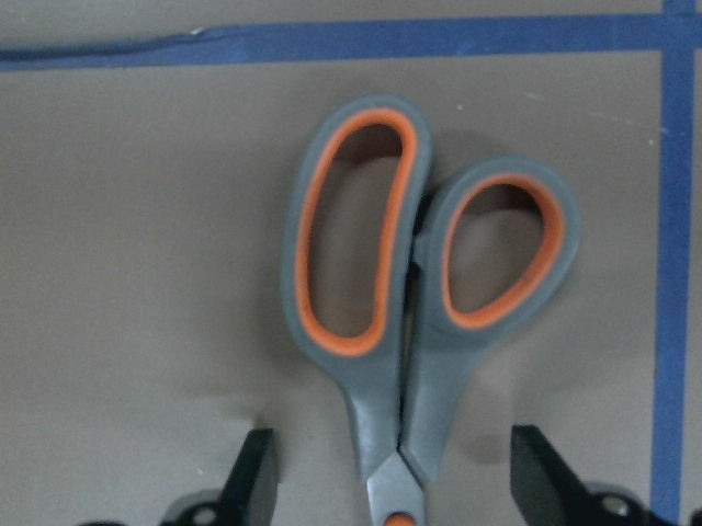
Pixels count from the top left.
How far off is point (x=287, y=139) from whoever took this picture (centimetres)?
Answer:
14.0 centimetres
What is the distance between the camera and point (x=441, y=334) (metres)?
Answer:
0.139 metres
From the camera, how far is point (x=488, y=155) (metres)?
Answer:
0.145 metres
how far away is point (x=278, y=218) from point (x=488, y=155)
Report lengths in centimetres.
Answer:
6.2 centimetres
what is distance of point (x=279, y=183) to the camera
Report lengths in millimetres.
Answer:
142 millimetres
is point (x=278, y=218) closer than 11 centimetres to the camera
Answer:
no
